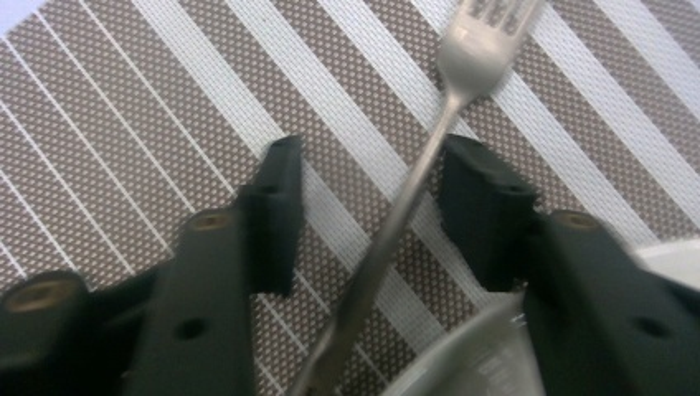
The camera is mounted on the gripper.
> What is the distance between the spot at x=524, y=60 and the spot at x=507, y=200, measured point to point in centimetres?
6 centimeters
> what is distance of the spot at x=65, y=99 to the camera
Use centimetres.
11 centimeters
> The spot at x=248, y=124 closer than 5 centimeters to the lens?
no
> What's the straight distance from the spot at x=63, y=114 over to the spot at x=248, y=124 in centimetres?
6 centimeters
